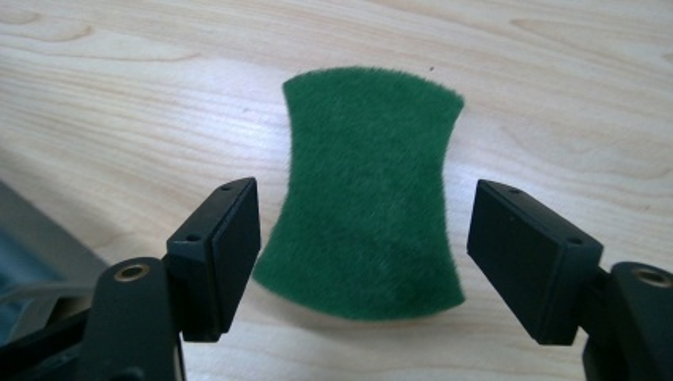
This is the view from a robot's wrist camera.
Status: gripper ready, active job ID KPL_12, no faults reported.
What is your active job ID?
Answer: My active job ID is KPL_12.
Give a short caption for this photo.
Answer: Green scouring pad on wooden surface
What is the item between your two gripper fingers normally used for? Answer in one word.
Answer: Cleaning
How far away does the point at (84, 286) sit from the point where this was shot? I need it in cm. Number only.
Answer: 12.1
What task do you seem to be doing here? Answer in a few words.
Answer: Picking up a scouring pad
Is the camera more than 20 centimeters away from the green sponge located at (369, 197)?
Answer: nope
